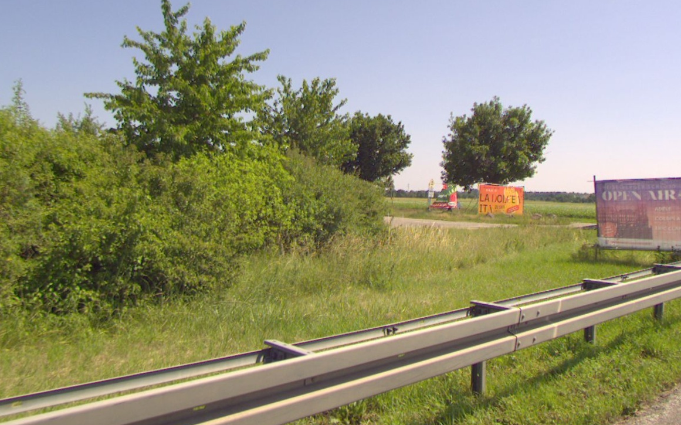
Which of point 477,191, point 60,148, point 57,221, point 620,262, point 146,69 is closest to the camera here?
point 57,221

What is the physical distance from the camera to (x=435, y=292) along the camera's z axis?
10.4 meters

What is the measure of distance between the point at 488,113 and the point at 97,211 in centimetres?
5467

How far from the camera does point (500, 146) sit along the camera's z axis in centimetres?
5715

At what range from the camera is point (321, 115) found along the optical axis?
75.2 feet

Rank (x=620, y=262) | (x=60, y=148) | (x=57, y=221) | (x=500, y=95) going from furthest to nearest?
1. (x=500, y=95)
2. (x=620, y=262)
3. (x=60, y=148)
4. (x=57, y=221)

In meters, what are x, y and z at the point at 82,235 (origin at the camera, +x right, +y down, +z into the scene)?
(-3.07, 0.26, 6.77)

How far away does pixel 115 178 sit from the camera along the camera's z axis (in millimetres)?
8410

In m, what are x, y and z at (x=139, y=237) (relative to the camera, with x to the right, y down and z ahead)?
(-2.59, 0.31, 7.35)

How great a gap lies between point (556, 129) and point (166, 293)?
56.8 metres

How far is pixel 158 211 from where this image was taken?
8.26 metres

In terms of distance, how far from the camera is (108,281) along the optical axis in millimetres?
7214

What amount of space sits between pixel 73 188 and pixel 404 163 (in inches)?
2775

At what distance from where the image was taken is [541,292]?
983 centimetres

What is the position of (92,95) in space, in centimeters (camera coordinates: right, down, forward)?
(-572, -259, 1306)

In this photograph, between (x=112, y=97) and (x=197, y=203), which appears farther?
(x=112, y=97)

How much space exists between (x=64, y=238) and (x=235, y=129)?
771cm

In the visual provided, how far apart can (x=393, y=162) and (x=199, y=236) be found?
67489 millimetres

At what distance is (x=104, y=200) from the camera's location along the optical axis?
27.2ft

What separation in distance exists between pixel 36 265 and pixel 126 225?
3.77ft

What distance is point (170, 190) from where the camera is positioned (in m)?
9.56
